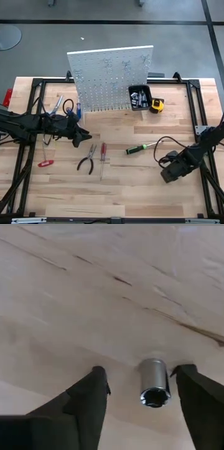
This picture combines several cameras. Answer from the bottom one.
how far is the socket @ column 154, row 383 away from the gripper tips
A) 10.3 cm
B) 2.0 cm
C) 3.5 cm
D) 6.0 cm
B

